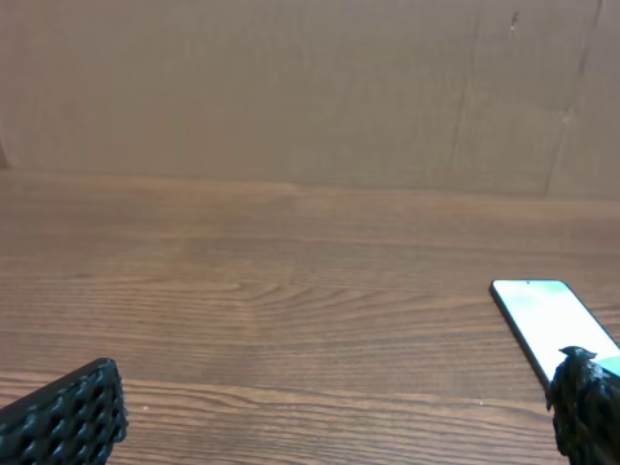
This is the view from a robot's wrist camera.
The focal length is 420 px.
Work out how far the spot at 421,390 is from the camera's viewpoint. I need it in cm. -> 29.8 cm
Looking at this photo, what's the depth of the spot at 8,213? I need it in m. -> 0.530 m
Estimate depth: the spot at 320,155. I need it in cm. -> 60.6 cm
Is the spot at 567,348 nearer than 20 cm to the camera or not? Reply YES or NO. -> NO
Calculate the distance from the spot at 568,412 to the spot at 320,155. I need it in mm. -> 542 mm
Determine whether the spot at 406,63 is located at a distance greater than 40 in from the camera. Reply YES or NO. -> NO
